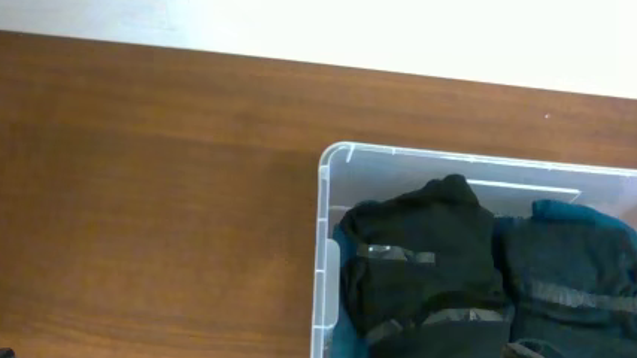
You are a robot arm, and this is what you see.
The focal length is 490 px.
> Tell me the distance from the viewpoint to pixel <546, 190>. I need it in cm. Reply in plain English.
The camera is separated from pixel <546, 190> by 55.9 cm.
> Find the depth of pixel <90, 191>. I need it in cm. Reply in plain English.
The distance from the camera to pixel <90, 191> is 58.7 cm.
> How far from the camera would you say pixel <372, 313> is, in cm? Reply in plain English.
The estimated depth of pixel <372, 313> from the camera is 46.5 cm.
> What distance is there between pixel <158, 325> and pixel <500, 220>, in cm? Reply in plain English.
In the real scene, pixel <158, 325> and pixel <500, 220> are separated by 38.8 cm, point to point.
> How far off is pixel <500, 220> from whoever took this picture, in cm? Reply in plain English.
The distance between the lens and pixel <500, 220> is 52.1 cm.
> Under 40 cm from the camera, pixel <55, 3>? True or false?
False.
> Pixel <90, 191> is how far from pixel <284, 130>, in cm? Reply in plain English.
The vector from pixel <284, 130> to pixel <90, 191> has a length of 26.5 cm.
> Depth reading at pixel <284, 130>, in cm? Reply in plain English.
The depth of pixel <284, 130> is 66.0 cm.
